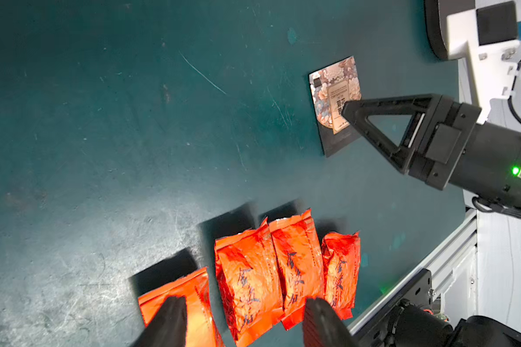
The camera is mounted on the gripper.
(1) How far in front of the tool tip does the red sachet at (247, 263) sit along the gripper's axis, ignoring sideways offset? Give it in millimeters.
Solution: 115
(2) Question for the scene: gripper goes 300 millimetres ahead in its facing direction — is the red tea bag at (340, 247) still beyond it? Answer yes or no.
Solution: no
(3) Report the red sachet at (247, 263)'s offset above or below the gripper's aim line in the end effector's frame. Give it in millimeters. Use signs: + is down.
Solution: 101
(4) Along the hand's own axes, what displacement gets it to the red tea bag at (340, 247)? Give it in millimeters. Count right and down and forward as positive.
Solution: [100, 142, 174]
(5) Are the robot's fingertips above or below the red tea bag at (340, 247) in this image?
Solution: below
